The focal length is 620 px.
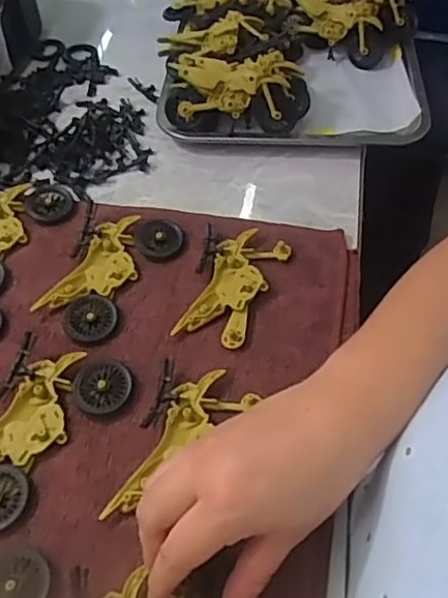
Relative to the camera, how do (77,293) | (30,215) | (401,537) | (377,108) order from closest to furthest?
(401,537) < (77,293) < (30,215) < (377,108)

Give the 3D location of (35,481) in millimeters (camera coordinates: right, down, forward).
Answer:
(-111, 106, 398)

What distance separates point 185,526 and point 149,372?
5.67 inches

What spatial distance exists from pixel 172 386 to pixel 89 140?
27.1 centimetres

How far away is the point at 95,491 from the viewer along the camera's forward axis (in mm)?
393

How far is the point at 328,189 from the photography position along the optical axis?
1.767ft

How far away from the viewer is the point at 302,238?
49.6cm

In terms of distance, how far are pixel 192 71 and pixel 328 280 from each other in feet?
0.752

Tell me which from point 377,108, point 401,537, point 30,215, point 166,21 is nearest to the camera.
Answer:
point 401,537

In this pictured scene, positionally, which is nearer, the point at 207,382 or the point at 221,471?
the point at 221,471

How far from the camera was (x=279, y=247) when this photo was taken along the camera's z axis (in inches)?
18.78

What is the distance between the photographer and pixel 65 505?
38.9cm

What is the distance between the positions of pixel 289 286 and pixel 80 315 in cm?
15.3

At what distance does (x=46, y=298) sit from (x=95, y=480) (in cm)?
13.8

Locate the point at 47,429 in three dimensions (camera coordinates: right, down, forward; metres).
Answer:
(-0.109, 0.079, 0.411)

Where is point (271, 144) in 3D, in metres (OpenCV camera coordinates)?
(0.044, -0.143, 0.557)

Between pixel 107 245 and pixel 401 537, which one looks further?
pixel 107 245

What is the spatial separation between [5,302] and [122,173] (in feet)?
0.524

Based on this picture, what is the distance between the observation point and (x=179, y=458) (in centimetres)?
32.4

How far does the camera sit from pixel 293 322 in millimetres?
451

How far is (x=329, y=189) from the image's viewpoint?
0.540m

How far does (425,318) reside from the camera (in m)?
0.363

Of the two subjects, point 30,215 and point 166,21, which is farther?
point 166,21
